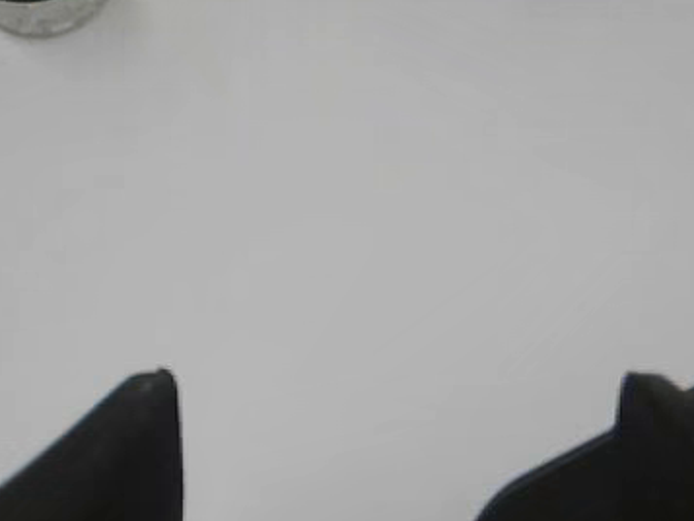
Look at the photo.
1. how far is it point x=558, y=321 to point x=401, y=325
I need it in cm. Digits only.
6.2
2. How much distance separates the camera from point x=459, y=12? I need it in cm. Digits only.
46.8
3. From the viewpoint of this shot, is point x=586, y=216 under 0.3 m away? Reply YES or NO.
NO.
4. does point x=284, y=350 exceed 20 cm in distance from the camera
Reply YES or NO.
YES.
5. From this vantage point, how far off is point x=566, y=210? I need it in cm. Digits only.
40.6
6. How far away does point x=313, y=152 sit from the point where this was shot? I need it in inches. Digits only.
16.6
